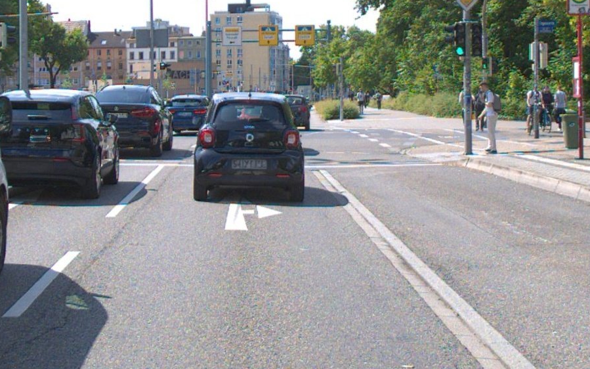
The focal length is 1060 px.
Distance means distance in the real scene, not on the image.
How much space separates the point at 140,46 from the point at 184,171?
37404mm

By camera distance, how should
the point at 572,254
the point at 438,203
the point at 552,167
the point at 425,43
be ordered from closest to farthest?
1. the point at 572,254
2. the point at 438,203
3. the point at 552,167
4. the point at 425,43

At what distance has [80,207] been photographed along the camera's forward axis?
13844mm

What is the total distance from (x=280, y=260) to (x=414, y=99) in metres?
65.9

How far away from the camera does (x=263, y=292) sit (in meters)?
8.12

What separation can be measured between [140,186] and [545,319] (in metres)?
10.8

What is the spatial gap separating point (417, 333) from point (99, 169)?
29.8ft

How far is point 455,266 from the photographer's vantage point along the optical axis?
30.6 feet

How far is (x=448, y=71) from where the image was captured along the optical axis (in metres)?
66.0

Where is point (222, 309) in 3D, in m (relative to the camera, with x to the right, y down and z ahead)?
(-0.50, 0.82, 7.42)

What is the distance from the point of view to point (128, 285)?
8.35 metres

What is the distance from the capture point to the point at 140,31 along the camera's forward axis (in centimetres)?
5647

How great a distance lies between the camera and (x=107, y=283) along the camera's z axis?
8345 mm

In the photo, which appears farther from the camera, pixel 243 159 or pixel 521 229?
pixel 243 159

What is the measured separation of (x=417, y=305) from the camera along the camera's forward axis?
25.3 ft

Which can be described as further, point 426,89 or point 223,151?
point 426,89

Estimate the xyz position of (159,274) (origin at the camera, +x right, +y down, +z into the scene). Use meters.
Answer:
(-1.13, 0.71, 8.88)

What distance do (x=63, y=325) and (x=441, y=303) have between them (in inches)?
107

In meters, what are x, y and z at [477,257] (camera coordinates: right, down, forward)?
(1.66, 0.63, 9.79)

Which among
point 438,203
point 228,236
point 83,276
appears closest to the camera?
point 83,276

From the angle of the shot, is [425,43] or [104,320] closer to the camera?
[104,320]

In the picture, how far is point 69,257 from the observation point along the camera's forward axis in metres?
9.50

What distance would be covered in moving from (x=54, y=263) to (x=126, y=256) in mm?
835
